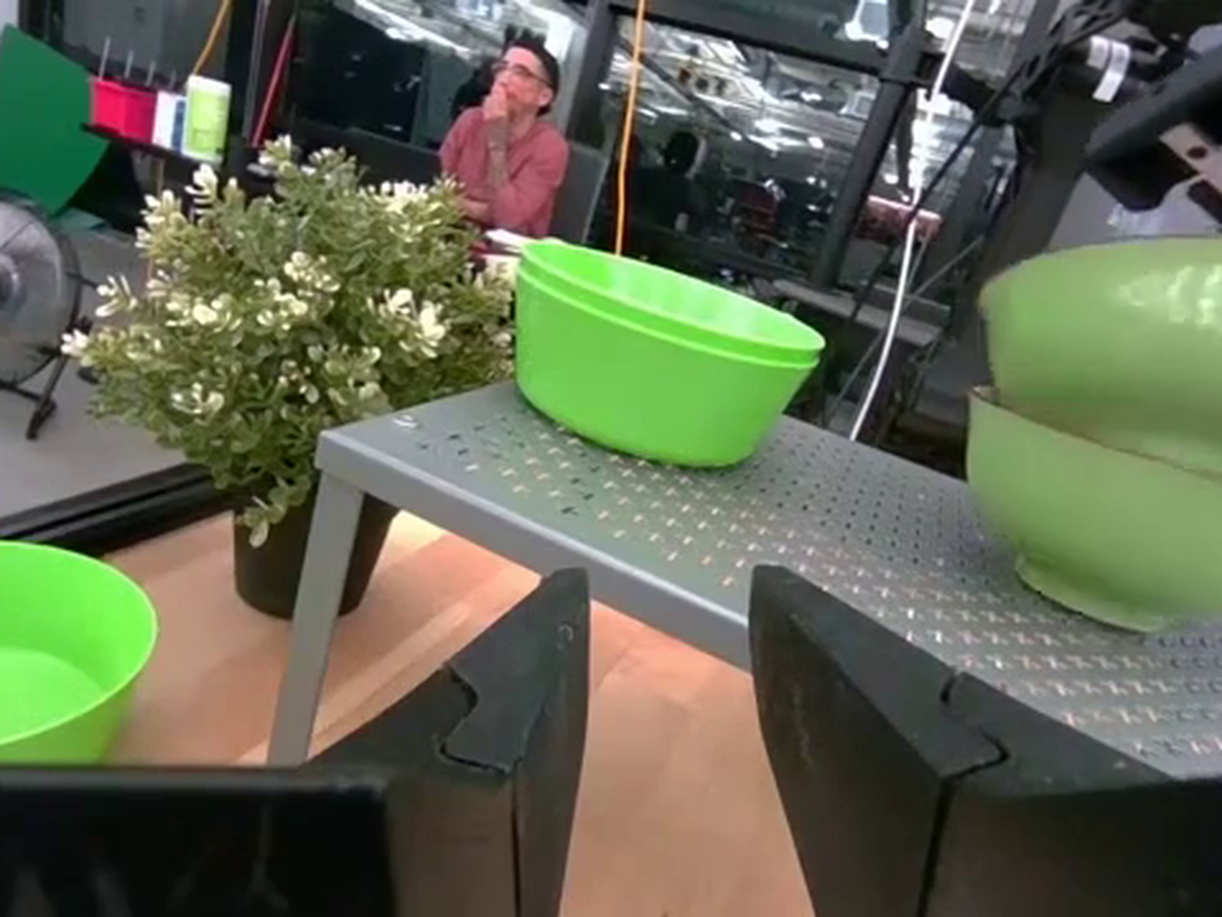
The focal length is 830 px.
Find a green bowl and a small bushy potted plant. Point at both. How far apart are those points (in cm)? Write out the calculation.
Green bowl: pixel (1192, 347), depth ≈ 21.3 cm
Small bushy potted plant: pixel (314, 317), depth ≈ 31.3 cm
Offset across the image ≈ 26.3 cm
Depth offset = 31.3 - 21.3 = 10.0 cm
Distance = sqrt(offset across the image^2 + depth offset^2) = sqrt(26.3^2 + 10.0^2) = 28.1 cm
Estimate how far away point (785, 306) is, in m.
1.290
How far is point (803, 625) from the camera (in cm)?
8.3
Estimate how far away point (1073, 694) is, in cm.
21.0
